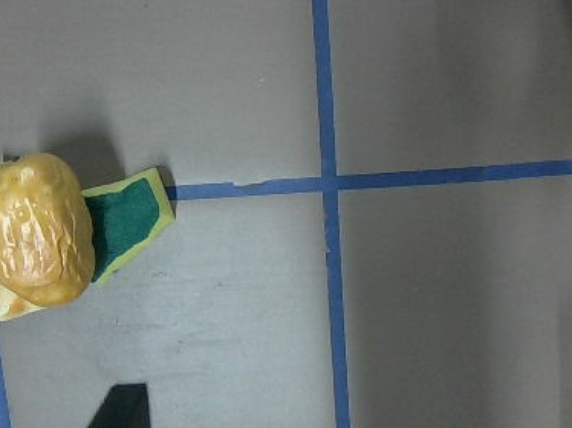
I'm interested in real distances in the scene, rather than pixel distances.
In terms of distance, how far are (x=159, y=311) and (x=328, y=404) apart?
0.437ft

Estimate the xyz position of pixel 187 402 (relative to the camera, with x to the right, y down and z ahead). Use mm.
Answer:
(-69, 132, 500)

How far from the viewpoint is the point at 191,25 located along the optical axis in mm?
460

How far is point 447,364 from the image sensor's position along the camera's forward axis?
487mm

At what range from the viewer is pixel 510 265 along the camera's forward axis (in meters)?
0.474

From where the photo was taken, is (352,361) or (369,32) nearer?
(369,32)

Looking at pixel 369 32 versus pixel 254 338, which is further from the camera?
pixel 254 338

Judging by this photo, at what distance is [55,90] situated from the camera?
470mm

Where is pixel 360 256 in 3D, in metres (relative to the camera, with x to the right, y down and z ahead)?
(0.050, 0.028, 0.478)

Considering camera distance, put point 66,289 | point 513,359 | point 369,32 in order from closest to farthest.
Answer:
point 66,289
point 369,32
point 513,359

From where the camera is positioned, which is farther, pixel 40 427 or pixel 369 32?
pixel 40 427

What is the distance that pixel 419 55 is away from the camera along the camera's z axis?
1.497ft

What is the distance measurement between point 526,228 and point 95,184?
288 mm

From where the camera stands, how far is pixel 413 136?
18.28 inches

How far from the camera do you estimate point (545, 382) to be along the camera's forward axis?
48.6 centimetres

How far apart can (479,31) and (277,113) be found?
139 mm

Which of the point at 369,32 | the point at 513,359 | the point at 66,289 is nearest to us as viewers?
the point at 66,289

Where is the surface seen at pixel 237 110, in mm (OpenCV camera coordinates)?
(-31, -67, 467)

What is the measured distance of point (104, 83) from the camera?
46.8cm

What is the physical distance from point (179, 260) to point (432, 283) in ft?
0.561

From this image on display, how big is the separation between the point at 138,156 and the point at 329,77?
0.444 ft

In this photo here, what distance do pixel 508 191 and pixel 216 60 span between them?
0.209 meters

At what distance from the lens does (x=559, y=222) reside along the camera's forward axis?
18.44 inches
